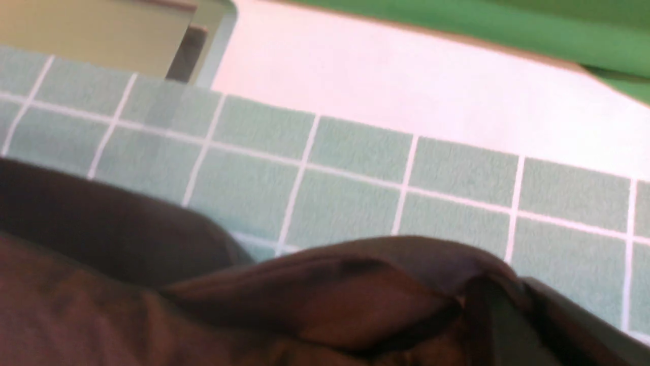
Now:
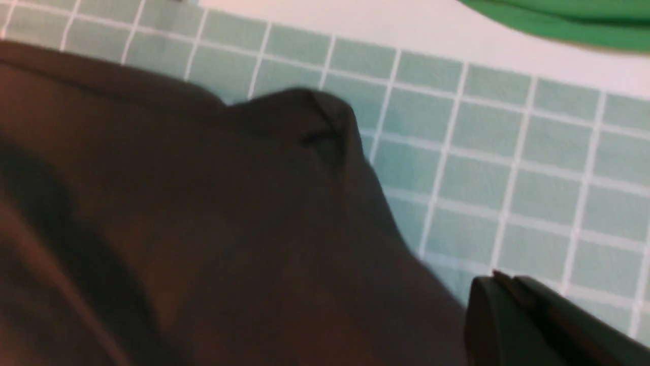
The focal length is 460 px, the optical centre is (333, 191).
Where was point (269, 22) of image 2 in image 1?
[316, 116]
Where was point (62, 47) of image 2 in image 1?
[4, 150]
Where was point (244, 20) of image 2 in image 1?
[278, 113]
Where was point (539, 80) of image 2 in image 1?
out of view
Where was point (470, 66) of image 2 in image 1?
out of view
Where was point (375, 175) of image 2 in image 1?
out of view
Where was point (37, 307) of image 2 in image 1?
out of view
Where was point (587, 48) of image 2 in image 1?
out of view
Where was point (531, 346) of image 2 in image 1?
on the gripper
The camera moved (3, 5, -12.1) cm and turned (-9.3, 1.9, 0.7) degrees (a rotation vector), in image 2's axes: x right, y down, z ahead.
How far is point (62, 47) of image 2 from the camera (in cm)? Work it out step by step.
Same point in image 1: (4, 150)
Lens distortion: small
With the camera's turn undone = (4, 150) rotated by (9.3, -1.9, -0.7) degrees = (-30, 75)
Shift in x = -30 - 62 = -92 px
Pixels from centre = -30 - 333 = -363 px
Depth = (focal length · move right - pixels from centre · move ahead) / shift = (460 · 3 - (-363) · (-12.1)) / (-92) = (1380 - 4392.3) / (-92) = -3012.3 / (-92) = 32.7 cm
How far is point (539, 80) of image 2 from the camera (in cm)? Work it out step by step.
Same point in image 1: out of view, so can't triangulate
Depth ≈ 29.4 cm
